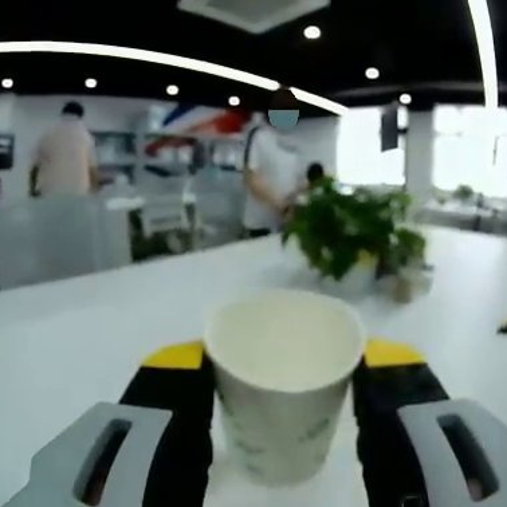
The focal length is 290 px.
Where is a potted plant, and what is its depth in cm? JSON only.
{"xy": [350, 235], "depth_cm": 62.0}
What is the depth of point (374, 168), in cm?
567.5
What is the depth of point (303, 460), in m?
0.087
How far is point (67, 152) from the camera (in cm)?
162.4
